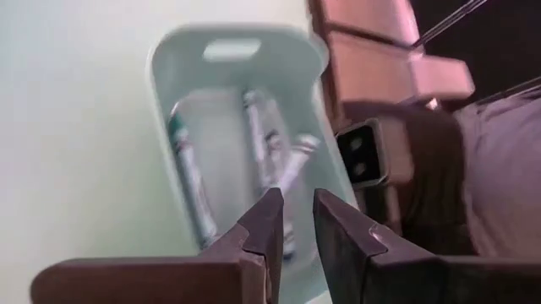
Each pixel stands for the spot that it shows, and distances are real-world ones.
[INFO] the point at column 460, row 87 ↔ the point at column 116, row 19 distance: 742 millimetres
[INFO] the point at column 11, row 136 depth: 143 millimetres
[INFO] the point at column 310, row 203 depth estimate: 195 millimetres
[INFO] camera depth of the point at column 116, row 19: 186 millimetres
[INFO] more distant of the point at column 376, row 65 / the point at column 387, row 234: the point at column 376, row 65
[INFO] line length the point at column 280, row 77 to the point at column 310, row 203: 93 millimetres
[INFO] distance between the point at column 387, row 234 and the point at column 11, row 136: 185 millimetres
